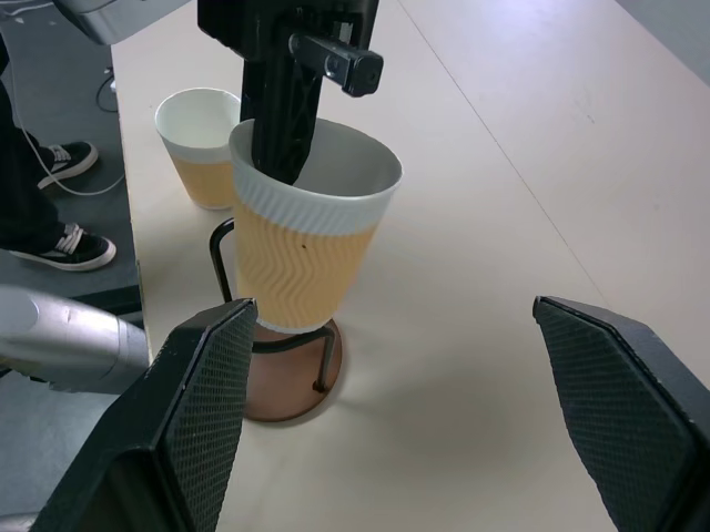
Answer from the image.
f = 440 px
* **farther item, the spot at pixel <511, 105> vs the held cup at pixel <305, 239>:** The spot at pixel <511, 105>
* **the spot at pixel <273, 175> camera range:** 8.0 inches
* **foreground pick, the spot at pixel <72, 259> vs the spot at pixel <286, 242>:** The spot at pixel <286, 242>
